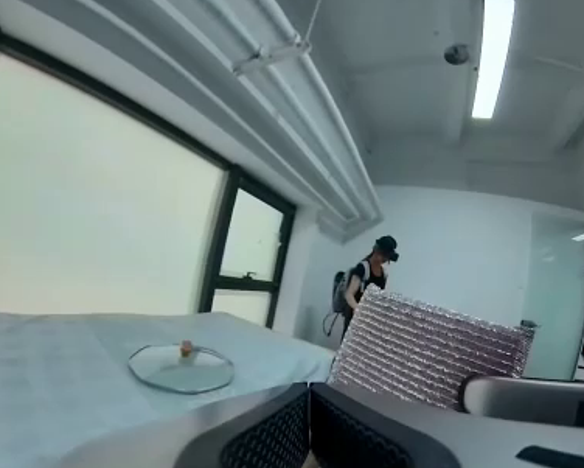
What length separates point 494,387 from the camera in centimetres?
8.3

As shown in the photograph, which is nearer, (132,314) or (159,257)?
(132,314)

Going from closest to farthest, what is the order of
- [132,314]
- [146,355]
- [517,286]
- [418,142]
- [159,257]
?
[146,355]
[132,314]
[159,257]
[517,286]
[418,142]

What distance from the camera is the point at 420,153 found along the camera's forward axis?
9.801ft

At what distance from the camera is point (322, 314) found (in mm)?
2742

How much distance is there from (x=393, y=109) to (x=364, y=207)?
1.331 metres

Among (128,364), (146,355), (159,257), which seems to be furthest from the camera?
(159,257)

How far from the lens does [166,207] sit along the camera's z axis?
4.691 feet

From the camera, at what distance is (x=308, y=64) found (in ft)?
3.381

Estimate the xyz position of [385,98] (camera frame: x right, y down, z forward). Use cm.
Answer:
(109.8, -166.5, 256.2)

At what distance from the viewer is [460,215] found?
2.511m

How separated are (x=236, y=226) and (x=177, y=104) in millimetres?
1027

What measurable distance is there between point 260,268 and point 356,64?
7.727 feet

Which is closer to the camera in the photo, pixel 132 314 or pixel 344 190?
pixel 132 314

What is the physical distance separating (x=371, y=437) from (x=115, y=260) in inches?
59.28

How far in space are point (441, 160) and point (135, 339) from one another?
11.779ft

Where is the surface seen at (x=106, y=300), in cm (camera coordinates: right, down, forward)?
(-105.2, 34.3, 110.7)

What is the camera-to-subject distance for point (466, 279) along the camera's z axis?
227.3 cm

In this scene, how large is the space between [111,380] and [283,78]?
1444 millimetres

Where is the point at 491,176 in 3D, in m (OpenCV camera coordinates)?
(2.516, -0.818, 2.416)

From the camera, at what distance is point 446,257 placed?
8.096 ft

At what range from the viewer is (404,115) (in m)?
2.728

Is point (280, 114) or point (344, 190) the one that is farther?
point (344, 190)
